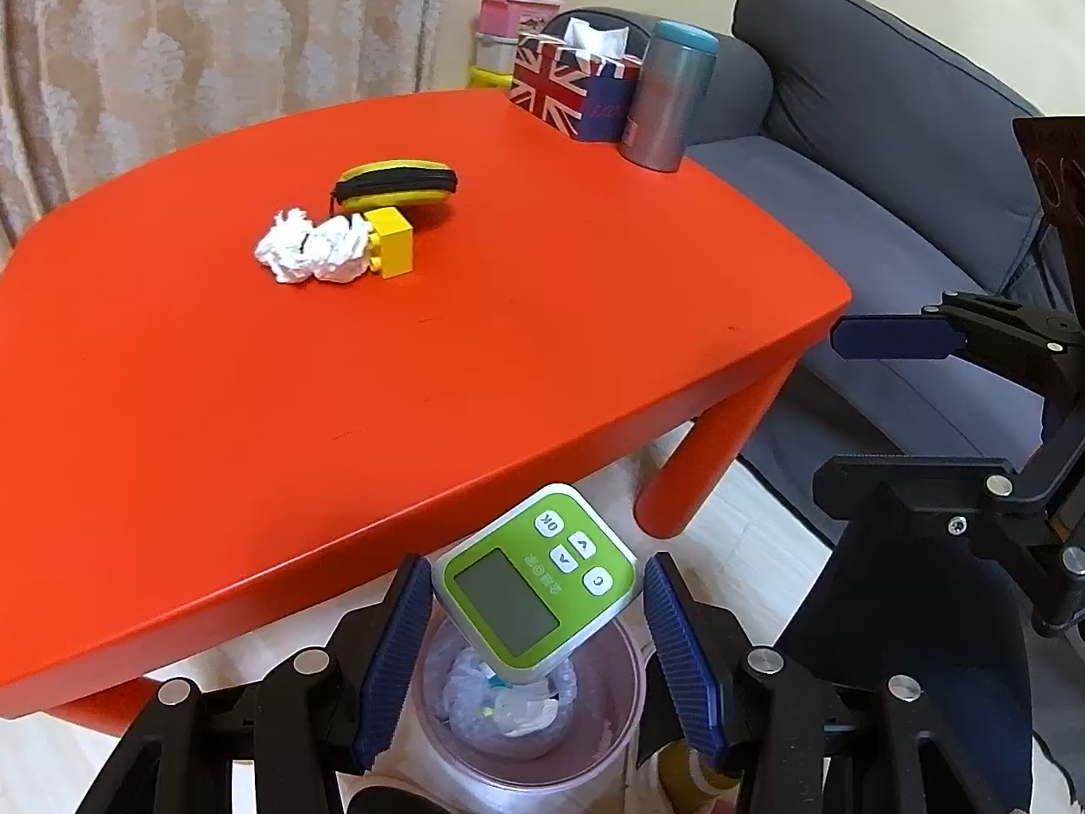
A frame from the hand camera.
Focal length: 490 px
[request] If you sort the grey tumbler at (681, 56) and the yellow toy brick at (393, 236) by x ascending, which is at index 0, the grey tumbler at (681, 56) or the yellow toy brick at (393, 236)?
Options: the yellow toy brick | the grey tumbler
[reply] the yellow toy brick
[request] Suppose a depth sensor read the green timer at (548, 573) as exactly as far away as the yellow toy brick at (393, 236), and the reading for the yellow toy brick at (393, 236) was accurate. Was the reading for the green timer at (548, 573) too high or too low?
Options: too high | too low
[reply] too high
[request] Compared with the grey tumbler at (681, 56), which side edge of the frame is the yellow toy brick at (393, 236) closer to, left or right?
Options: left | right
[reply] left
